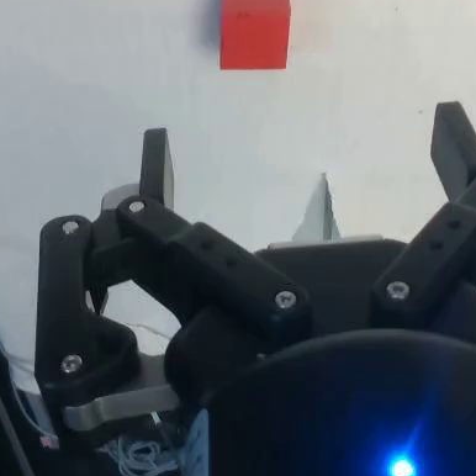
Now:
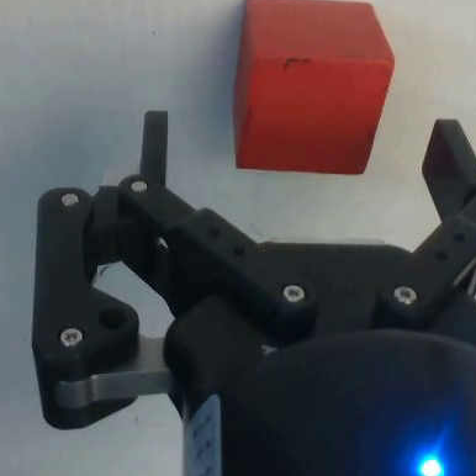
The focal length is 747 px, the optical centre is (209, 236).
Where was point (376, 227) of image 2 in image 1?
[312, 100]
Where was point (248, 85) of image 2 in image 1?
[221, 27]
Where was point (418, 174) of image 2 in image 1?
[331, 67]
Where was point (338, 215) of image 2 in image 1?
[289, 94]
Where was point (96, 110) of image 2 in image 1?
[149, 43]
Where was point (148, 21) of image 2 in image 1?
out of view
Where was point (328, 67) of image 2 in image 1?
[258, 15]
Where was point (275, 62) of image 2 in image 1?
[232, 15]
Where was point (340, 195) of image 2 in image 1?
[289, 82]
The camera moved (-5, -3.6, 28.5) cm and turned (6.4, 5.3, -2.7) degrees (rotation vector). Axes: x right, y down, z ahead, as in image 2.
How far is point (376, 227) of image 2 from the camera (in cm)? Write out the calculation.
In image 1: (312, 100)
Lens distortion: small
Without the rotation = (312, 100) rotated by (-6.4, -5.3, 2.7) degrees = (246, 189)
Disparity in x = 246 - 376 = -130 px
Pixels from centre = 246 - 209 = 37 px
Depth = (focal length * move right - pixels from centre * move ahead) / disparity = (747 * (-5) - 37 * 28.5) / (-130) = (-3735 - 1054.5) / (-130) = -4789.5 / (-130) = 36.8 cm
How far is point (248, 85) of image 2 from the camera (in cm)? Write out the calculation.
In image 1: (221, 27)
Lens distortion: small
Without the rotation = (221, 27) rotated by (-6.4, -5.3, 2.7) degrees = (160, 113)
Disparity in x = 160 - 248 = -88 px
Pixels from centre = 160 - 209 = -49 px
Depth = (focal length * move right - pixels from centre * move ahead) / disparity = (747 * (-5) - (-49) * 28.5) / (-88) = (-3735 - (-1396.5)) / (-88) = -2338.5 / (-88) = 26.6 cm
